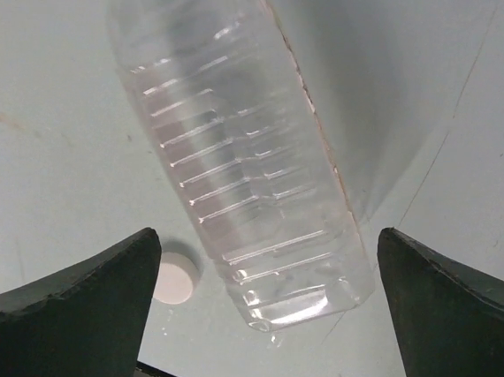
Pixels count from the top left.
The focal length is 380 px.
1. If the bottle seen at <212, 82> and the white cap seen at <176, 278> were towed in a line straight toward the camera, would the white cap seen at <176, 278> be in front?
no
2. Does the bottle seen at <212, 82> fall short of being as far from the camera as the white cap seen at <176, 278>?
yes
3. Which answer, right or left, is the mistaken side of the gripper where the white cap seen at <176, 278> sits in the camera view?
right
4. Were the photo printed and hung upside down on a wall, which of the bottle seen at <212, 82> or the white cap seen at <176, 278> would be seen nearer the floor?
the bottle
